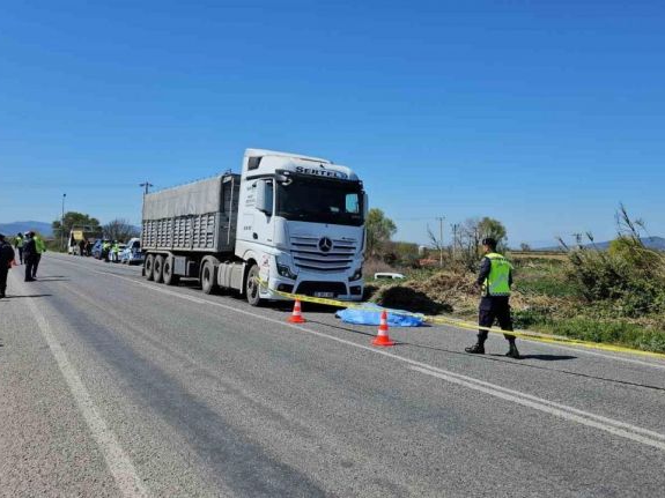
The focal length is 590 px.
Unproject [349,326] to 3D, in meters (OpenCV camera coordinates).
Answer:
(0.34, 1.50, 11.40)

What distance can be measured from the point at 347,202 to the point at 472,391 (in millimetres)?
8462

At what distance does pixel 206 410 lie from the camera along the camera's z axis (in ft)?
17.6

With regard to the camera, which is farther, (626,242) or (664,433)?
(626,242)

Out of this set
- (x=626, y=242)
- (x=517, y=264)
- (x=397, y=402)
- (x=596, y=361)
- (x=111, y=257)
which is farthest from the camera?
(x=111, y=257)

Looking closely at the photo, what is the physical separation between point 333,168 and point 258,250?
8.83 ft

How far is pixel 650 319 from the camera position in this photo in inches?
470

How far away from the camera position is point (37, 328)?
403 inches

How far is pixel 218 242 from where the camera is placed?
16.6m

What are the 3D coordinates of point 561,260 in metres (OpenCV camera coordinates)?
(5.73, 0.29, 14.55)

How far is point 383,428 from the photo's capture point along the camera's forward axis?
4.89m

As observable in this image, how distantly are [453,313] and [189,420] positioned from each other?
33.6 feet

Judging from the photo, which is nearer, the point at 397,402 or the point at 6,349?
the point at 397,402

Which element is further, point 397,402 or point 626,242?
point 626,242

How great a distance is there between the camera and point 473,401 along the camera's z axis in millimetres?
5738

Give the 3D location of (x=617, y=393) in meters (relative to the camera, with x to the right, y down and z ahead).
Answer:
(3.06, 1.56, 6.23)

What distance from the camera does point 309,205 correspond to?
13.7 m

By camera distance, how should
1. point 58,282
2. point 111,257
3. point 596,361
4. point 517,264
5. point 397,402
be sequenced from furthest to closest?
point 111,257 > point 517,264 > point 58,282 > point 596,361 > point 397,402

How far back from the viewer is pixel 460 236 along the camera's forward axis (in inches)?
751

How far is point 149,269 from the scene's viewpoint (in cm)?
2389

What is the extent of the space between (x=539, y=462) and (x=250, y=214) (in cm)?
1154

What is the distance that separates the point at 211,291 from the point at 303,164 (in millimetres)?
5595

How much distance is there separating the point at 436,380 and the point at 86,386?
376cm
